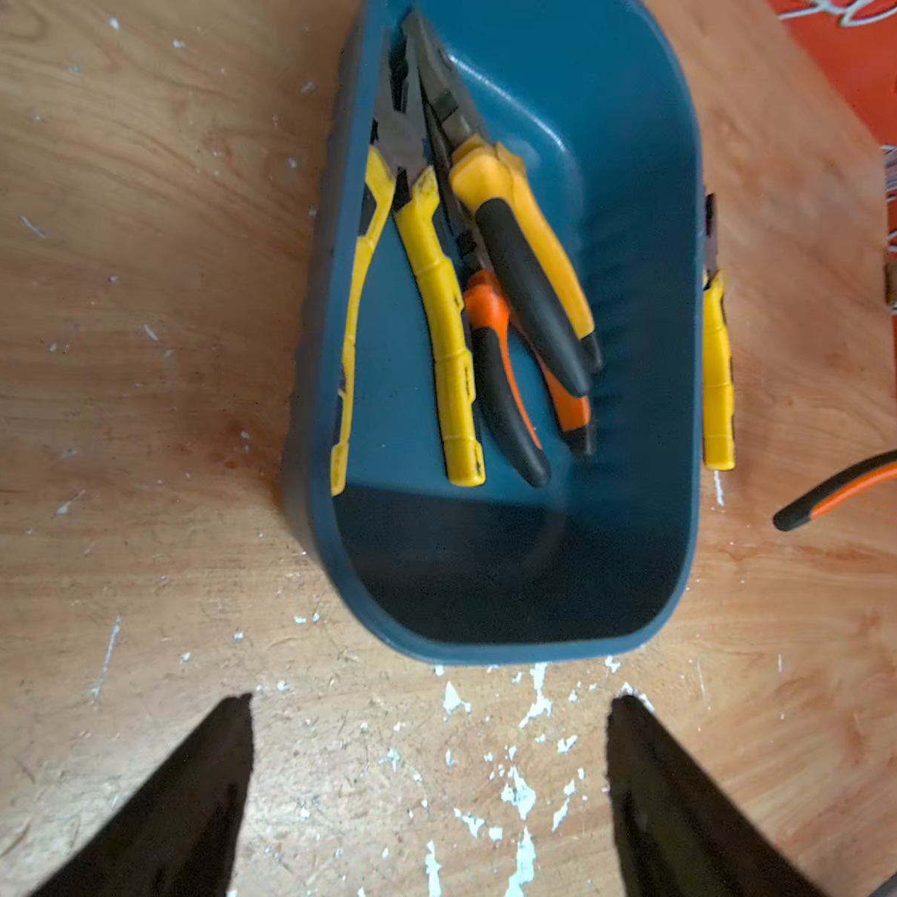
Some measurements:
Compute the depth of the rubber-sleeved handles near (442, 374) in camera coordinates. Measure in metres. No need to be exact.

0.21 m

What's the fingertip-to-target distance if the target is the box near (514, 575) (metres)? No need to be exact.

0.14 m

Please report the left/right offset of the rubber-sleeved handles from the gripper. Measure in metres. No need to be exact.

right 0.01 m

